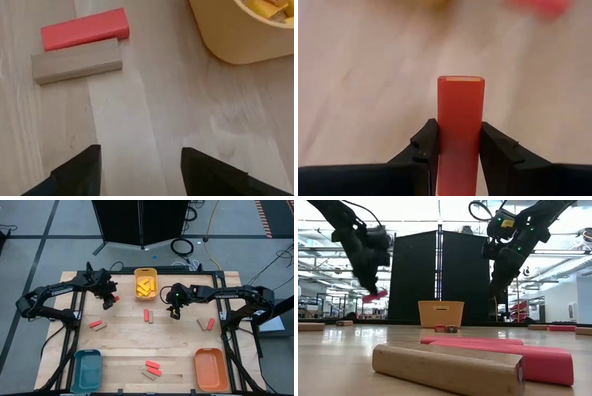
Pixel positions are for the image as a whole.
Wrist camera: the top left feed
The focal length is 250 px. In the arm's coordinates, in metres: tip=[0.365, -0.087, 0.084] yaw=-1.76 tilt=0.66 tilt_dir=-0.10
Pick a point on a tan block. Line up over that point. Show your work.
Tan block: at (77, 61)
Where the gripper would land: (138, 169)
Offset right in the picture ≈ -0.051 m
Offset up in the picture ≈ 0.090 m
Picture right, in the arm's axes = (cos(yaw), sin(yaw)) = (cos(-1.76), sin(-1.76)) = (-0.188, -0.982)
Picture up, in the arm's axes = (-sin(yaw), cos(yaw)) = (0.982, -0.188)
Move = offset right × picture right + offset up × picture up = -0.051 × (-0.188, -0.982) + 0.090 × (0.982, -0.188) = (0.098, 0.033) m
Goal = tip + move = (0.365, -0.087) + (0.098, 0.033) = (0.463, -0.054) m
Distance to move = √(0.098² + 0.033²) = 0.103 m
Lined up to begin with (within 0.02 m)? 0.103 ≥ 0.02, so no
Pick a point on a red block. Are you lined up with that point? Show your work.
Red block: at (84, 28)
Where the gripper would land: (138, 169)
Offset right in the picture ≈ -0.044 m
Offset up in the picture ≈ 0.120 m
Picture right, in the arm's axes = (cos(yaw), sin(yaw)) = (cos(-1.76), sin(-1.76)) = (-0.188, -0.982)
Picture up, in the arm's axes = (-sin(yaw), cos(yaw)) = (0.982, -0.188)
Move = offset right × picture right + offset up × picture up = -0.044 × (-0.188, -0.982) + 0.120 × (0.982, -0.188) = (0.126, 0.021) m
Goal = tip + move = (0.365, -0.087) + (0.126, 0.021) = (0.491, -0.066) m
Distance to move = √(0.126² + 0.021²) = 0.128 m
Lined up (within 0.02 m)? 0.128 ≥ 0.02, so no
